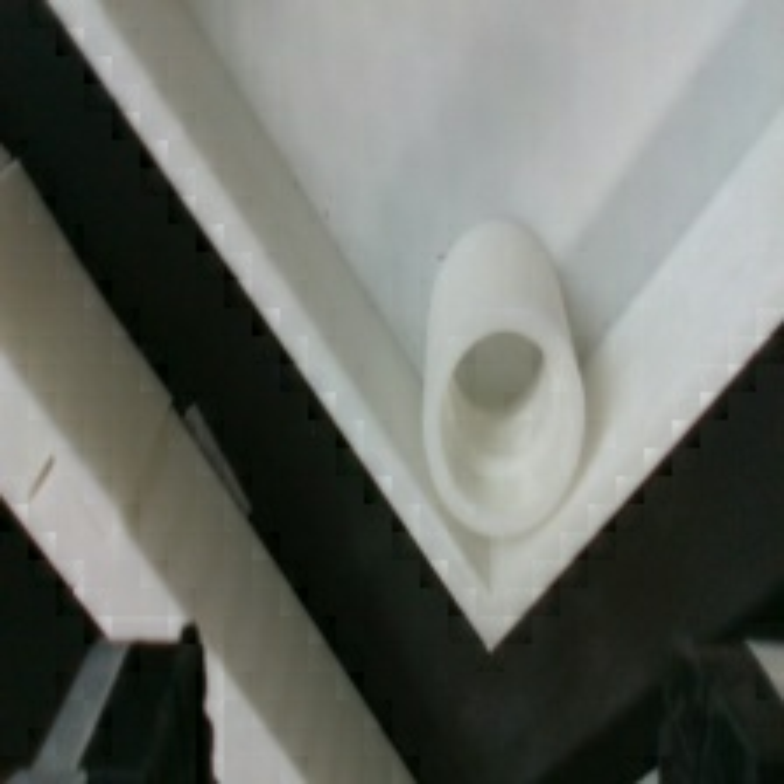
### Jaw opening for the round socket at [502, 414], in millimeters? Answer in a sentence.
The physical width of the round socket at [502, 414] comes out to 30 mm.

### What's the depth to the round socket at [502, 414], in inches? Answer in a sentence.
Seen from the camera, the round socket at [502, 414] lies at a depth of 5.3 in.

